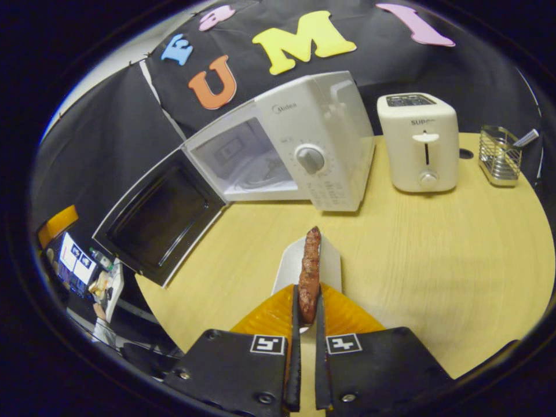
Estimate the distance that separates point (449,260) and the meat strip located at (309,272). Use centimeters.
Close to 20.5 centimetres.
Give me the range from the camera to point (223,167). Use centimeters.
That's 53.3 centimetres.
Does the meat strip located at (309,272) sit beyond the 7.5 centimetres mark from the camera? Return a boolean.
true
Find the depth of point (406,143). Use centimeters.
Somewhere near 21.1 centimetres.
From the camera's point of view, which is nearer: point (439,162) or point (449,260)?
The nearer one is point (449,260).
